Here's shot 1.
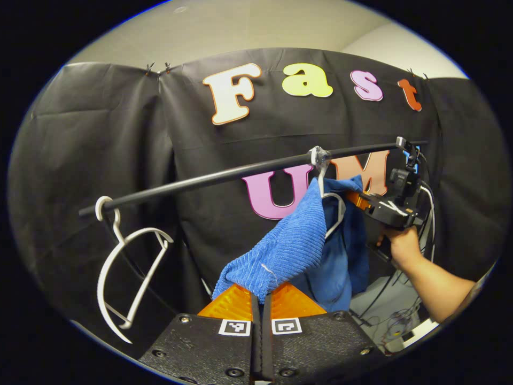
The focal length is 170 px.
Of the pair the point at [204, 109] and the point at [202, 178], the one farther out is the point at [204, 109].
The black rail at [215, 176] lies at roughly 22.7 centimeters from the camera.
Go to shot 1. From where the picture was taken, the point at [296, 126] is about 61.8 centimeters away.
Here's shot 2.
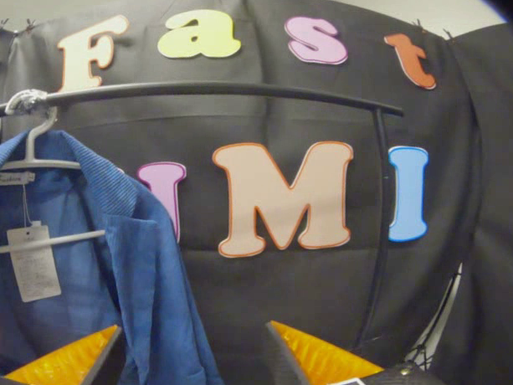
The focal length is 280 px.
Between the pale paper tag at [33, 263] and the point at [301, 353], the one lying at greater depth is the pale paper tag at [33, 263].
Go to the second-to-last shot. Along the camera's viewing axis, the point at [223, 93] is 58.8 centimeters out.
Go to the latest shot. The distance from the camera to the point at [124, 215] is 26.0 centimeters.
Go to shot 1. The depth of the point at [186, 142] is 65.3 centimeters.
